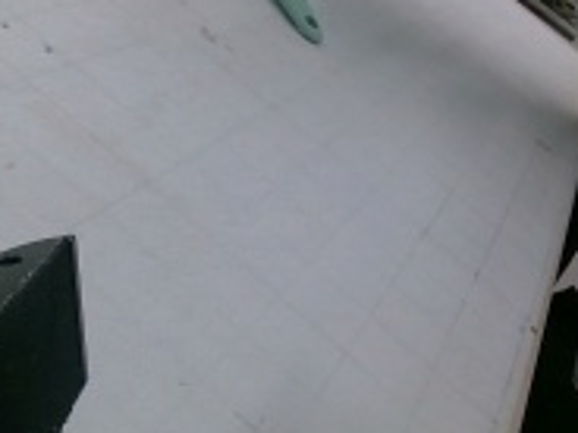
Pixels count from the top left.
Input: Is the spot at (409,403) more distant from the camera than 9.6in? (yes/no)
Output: no
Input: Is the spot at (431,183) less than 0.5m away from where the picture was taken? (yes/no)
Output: yes
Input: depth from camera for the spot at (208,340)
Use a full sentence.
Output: The spot at (208,340) lies at roughly 165mm from the camera.
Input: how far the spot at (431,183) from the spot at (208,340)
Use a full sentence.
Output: The direct distance between the spot at (431,183) and the spot at (208,340) works out to 147mm.
